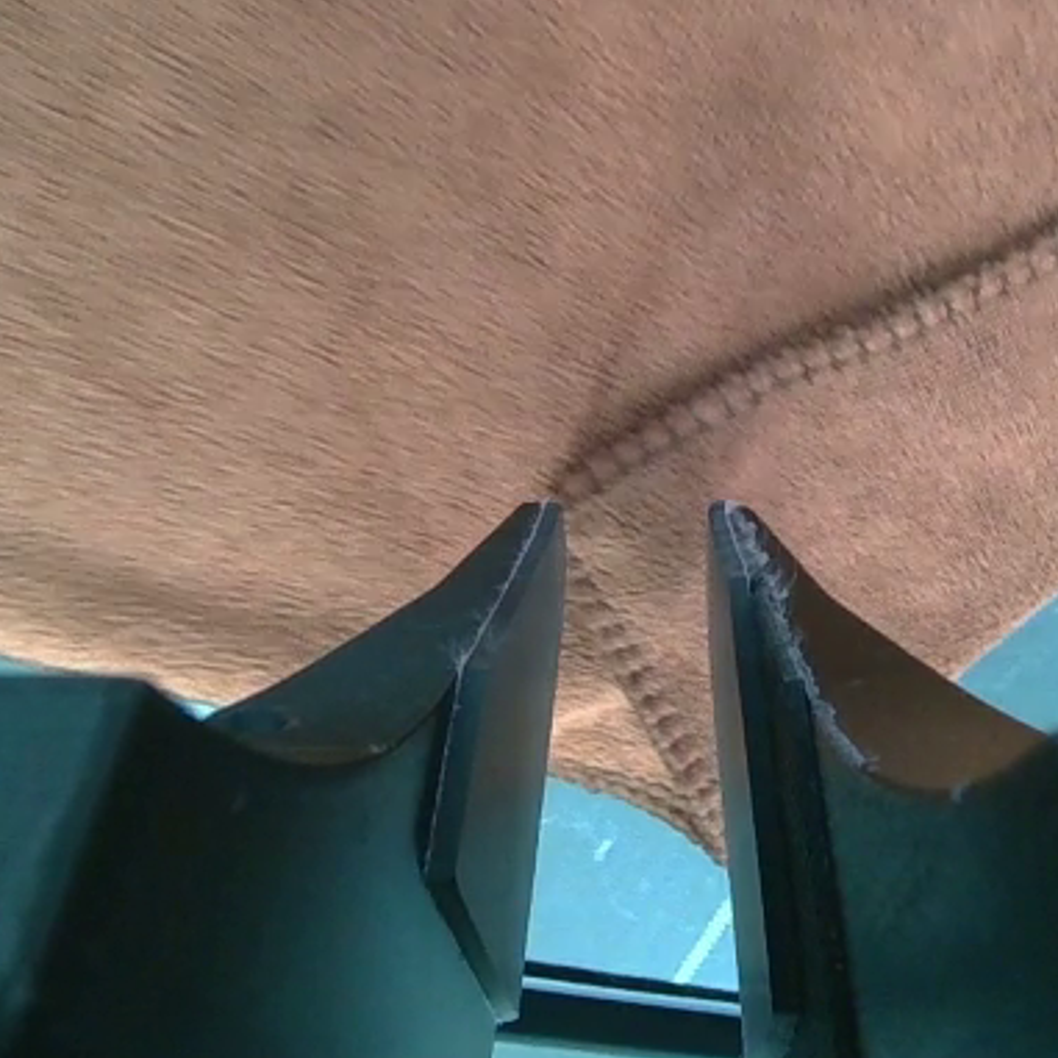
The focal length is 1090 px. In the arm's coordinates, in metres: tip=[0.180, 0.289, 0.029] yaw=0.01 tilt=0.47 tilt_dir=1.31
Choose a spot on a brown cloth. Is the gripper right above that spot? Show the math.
Brown cloth: at (309, 154)
Spot straight below the gripper: (616, 477)
Offset right in the picture ≈ -0.039 m
Offset up in the picture ≈ 0.050 m
Picture right, in the arm's axes = (cos(yaw), sin(yaw)) = (cos(0.01), sin(0.01)) = (1.000, 0.010)
Picture up, in the arm's axes = (-sin(yaw), cos(yaw)) = (-0.010, 1.000)
Move = offset right × picture right + offset up × picture up = -0.039 × (1.000, 0.010) + 0.050 × (-0.010, 1.000) = (-0.040, 0.050) m
New position = tip + move = (0.180, 0.289) + (-0.040, 0.050) = (0.140, 0.339) m
Length of the move = √((-0.040)² + 0.050²) = 0.064 m
Lined up (within 0.02 m)? 0.064 ≥ 0.02, so no
